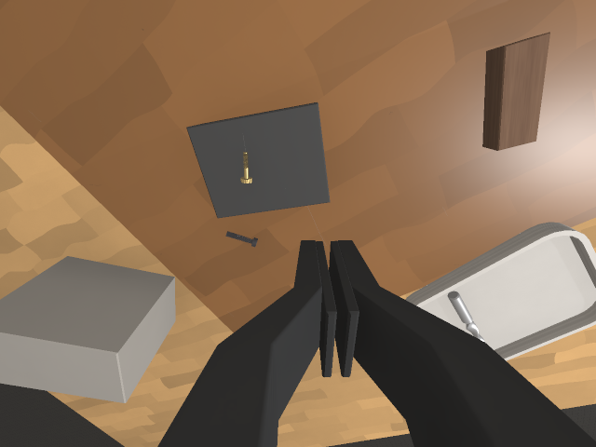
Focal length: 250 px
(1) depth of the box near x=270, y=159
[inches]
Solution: around 6 inches
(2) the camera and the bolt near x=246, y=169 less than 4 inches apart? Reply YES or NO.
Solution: NO
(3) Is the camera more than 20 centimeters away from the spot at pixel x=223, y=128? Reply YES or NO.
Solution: NO
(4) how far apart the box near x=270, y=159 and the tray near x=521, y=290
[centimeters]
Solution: around 25 centimeters
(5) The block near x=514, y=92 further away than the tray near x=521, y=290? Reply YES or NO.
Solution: NO
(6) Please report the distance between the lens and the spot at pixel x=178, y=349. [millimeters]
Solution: around 285 millimeters
